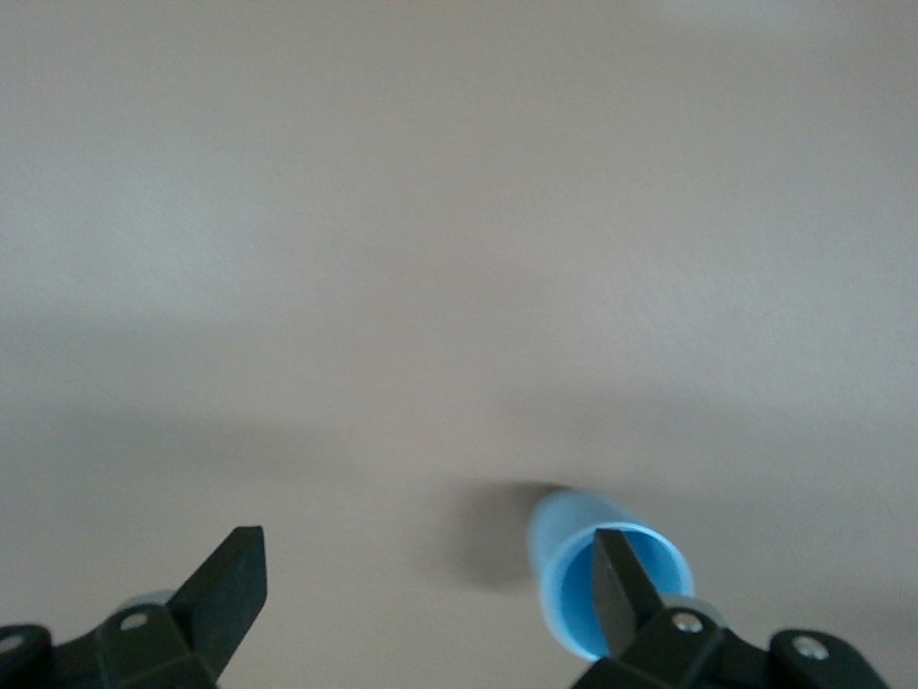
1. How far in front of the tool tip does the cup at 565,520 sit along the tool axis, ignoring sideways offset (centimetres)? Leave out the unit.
15.1
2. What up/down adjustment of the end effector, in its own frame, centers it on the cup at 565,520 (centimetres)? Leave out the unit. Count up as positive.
-4.8
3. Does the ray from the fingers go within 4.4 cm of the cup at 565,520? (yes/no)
No
